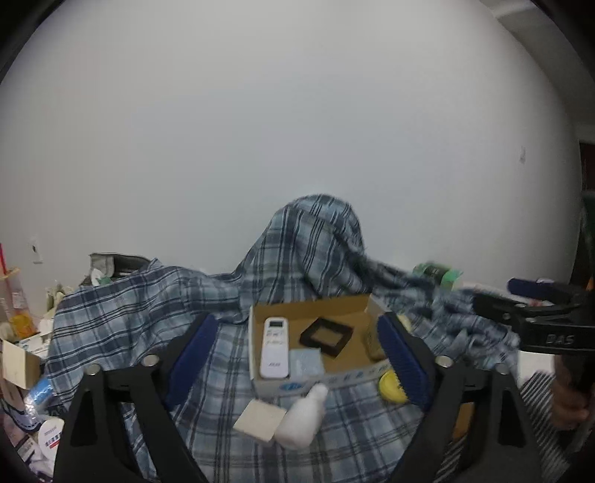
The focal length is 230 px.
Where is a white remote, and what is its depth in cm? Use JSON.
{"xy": [275, 347], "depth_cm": 32.9}
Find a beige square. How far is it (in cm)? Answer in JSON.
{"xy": [260, 419], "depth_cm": 19.8}
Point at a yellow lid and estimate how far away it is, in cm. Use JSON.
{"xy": [390, 384], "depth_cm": 25.3}
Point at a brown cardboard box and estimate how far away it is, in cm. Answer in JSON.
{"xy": [349, 304], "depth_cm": 43.7}
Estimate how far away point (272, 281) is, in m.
0.404
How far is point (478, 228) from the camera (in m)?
0.666
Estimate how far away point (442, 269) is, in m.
0.523
